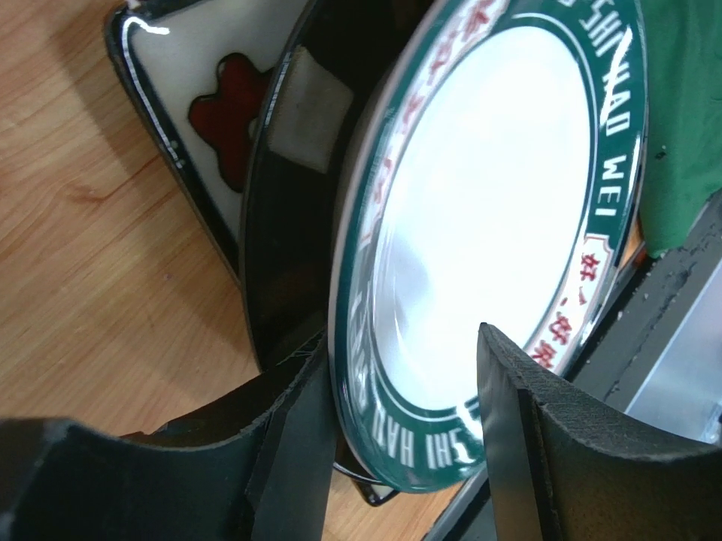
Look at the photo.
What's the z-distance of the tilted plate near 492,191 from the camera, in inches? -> Roughly 7.0 in
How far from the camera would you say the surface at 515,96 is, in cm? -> Roughly 16.8 cm
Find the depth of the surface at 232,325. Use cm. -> Roughly 17.0 cm
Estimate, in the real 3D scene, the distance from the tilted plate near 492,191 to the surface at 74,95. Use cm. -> Roughly 13.0 cm
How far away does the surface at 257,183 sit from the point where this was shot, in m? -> Roughly 0.118 m
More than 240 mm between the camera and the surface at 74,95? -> Nope
